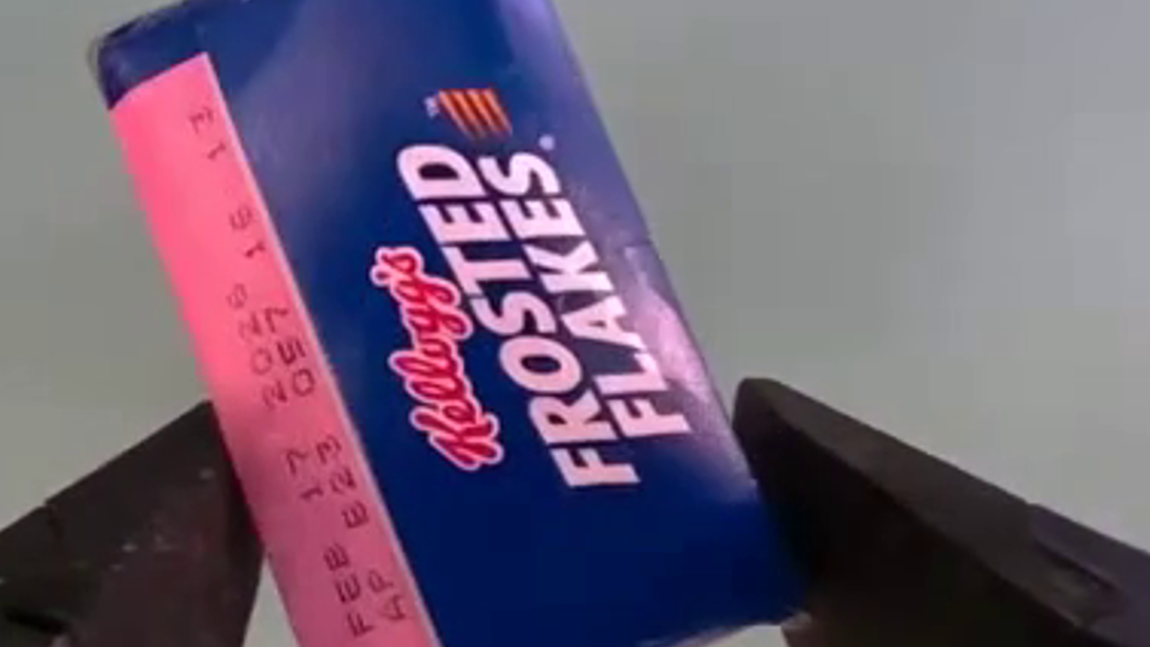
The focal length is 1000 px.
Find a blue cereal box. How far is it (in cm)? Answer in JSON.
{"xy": [517, 529], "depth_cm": 8.0}
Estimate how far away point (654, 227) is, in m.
0.203
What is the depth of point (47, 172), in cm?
21.1
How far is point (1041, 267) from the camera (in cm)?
19.7
